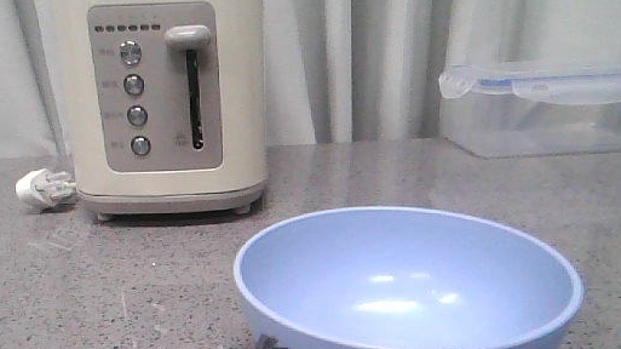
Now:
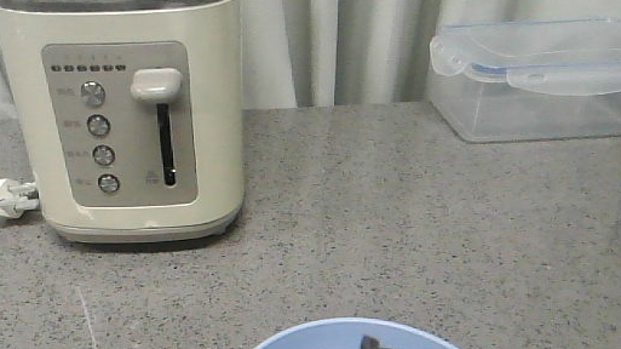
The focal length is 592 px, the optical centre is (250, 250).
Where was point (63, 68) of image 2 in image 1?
[105, 29]
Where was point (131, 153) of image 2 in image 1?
[162, 113]
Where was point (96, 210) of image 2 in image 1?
[127, 175]
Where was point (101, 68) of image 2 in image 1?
[138, 28]
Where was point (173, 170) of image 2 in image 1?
[201, 132]
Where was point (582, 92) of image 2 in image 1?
[588, 102]
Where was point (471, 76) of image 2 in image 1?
[479, 91]
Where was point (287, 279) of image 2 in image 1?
hidden
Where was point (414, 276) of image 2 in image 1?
hidden
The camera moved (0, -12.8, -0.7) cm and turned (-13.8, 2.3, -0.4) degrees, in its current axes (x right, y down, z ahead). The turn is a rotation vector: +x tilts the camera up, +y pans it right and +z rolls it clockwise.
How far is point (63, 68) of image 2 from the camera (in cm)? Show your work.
Same point in image 1: (105, 29)
Lens distortion: small
Corrected for the turn = (105, 29) rotated by (13.8, -2.3, 0.4) degrees = (60, -159)
Shift in y = -159 - 68 = -227 px
Pixels from centre = -159 - 250 = -409 px
Depth = (focal length × move down - pixels from centre × move ahead) / shift = (592 × (-12.8) - (-409) × (-0.7)) / (-227) = (-7577.6 - 286.3) / (-227) = -7863.9 / (-227) = 34.6 cm
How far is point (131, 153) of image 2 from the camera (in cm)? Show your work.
Same point in image 1: (162, 113)
Lens distortion: small
Corrected for the turn = (162, 113) rotated by (13.8, -2.3, 0.4) degrees = (130, -52)
Shift in y = -52 - 153 = -205 px
Pixels from centre = -52 - 250 = -302 px
Depth = (focal length × move down - pixels from centre × move ahead) / shift = (592 × (-12.8) - (-302) × (-0.7)) / (-205) = (-7577.6 - 211.4) / (-205) = -7789 / (-205) = 38.0 cm
